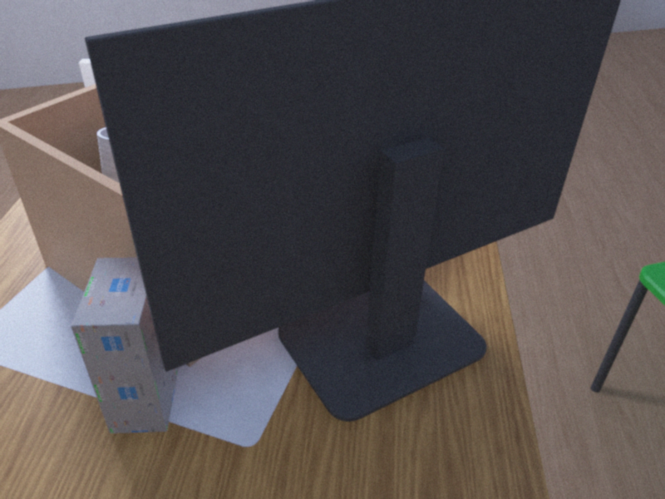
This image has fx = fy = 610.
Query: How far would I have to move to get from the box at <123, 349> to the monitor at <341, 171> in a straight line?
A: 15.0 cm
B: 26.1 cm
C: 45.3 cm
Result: B
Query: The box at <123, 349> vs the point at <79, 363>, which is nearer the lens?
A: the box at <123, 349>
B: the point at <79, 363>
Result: A
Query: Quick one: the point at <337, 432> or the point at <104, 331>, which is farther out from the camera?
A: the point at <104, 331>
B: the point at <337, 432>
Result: B
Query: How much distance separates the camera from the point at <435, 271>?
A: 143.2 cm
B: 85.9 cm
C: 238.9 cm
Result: B
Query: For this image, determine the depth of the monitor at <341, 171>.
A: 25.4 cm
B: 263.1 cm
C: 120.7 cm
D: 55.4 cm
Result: D
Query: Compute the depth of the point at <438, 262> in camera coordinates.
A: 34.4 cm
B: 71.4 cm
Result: B
